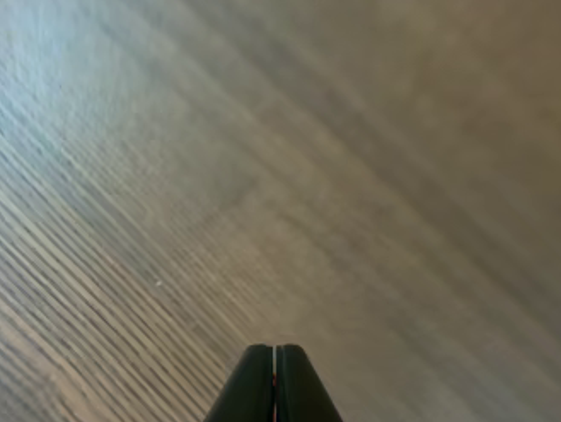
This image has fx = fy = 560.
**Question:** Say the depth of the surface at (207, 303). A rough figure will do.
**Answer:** 19 centimetres

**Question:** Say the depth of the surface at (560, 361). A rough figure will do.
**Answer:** 22 centimetres

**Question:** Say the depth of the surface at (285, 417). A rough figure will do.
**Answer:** 7 centimetres

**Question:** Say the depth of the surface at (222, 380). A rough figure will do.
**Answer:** 19 centimetres

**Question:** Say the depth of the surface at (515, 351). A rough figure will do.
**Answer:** 21 centimetres

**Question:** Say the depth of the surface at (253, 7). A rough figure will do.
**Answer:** 20 centimetres

